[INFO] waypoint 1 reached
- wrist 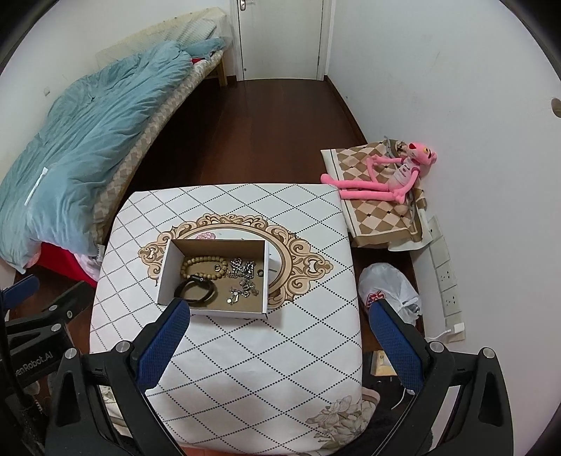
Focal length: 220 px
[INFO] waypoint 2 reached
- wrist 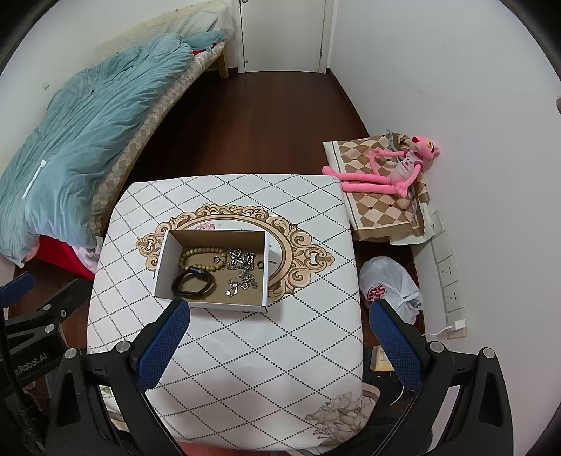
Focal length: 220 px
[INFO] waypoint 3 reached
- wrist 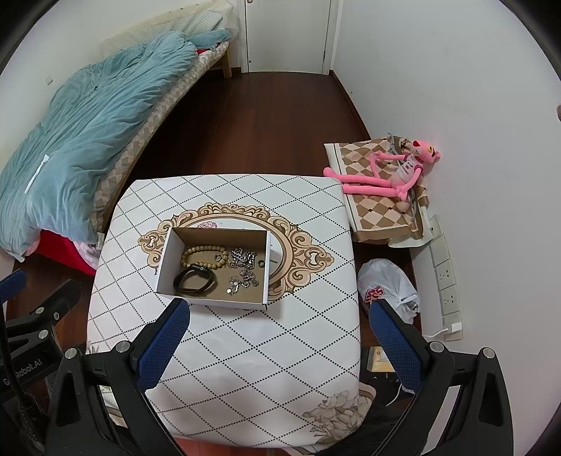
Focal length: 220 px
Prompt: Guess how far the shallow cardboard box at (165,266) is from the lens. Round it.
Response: about 13 inches

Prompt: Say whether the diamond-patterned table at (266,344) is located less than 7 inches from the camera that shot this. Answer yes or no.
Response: no

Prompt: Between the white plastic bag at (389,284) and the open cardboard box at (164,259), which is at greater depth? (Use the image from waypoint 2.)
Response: the white plastic bag

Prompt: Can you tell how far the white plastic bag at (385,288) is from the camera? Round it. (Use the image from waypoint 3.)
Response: about 26 inches

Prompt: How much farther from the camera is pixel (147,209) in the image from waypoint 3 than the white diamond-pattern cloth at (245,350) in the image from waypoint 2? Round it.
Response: 5 inches

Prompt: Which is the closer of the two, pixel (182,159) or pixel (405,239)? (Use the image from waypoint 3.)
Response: pixel (405,239)

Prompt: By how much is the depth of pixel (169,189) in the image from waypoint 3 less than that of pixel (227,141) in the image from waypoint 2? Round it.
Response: 29 inches

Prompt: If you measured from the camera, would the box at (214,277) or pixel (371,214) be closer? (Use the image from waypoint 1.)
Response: the box at (214,277)

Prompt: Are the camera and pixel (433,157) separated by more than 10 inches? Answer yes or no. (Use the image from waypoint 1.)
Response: yes

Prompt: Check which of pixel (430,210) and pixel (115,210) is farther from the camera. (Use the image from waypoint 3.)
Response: pixel (430,210)

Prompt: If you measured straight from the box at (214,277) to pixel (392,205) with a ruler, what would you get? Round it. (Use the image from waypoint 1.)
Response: about 28 inches

